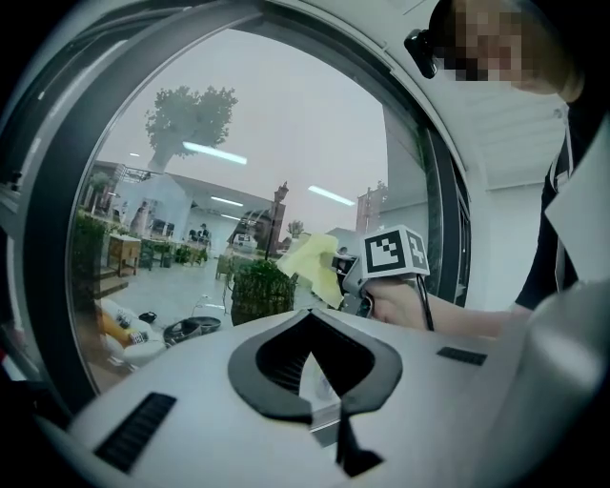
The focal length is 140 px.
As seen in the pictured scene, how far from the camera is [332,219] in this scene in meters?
0.758

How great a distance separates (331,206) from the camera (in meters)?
0.759

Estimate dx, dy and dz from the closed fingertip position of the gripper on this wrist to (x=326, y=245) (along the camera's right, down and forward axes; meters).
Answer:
(0.033, -0.044, 0.183)

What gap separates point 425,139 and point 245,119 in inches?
58.04

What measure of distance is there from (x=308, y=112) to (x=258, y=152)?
17.65 inches

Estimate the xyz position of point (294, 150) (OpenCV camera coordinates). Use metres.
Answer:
(-0.062, -0.497, 0.711)

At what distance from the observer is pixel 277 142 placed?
693 mm

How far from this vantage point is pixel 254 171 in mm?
668

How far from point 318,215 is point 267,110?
756mm

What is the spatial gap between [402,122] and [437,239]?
1047mm

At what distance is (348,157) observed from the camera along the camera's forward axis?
30.72 inches

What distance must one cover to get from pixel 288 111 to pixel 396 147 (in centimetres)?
81.2

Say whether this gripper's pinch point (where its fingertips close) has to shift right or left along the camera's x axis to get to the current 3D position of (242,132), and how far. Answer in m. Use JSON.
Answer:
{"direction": "left", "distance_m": 0.362}

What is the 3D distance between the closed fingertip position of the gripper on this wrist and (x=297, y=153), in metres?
0.804

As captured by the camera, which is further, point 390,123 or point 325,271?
point 390,123

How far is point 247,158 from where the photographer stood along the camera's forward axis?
657 mm

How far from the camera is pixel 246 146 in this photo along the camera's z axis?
654 mm

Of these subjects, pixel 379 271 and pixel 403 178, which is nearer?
pixel 379 271

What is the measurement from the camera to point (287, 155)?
703mm

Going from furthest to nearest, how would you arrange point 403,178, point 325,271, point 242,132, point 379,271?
point 403,178 > point 242,132 > point 325,271 > point 379,271

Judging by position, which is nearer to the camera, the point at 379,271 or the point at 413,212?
the point at 379,271

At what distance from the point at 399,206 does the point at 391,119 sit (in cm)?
74.8

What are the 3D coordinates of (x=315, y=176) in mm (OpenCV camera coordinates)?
(52, -345, 736)

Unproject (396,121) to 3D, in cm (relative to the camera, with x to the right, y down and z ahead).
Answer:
(76.2, -100.5, 88.0)

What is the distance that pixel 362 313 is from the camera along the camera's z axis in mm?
197

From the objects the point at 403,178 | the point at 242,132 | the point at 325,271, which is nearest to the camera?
the point at 325,271
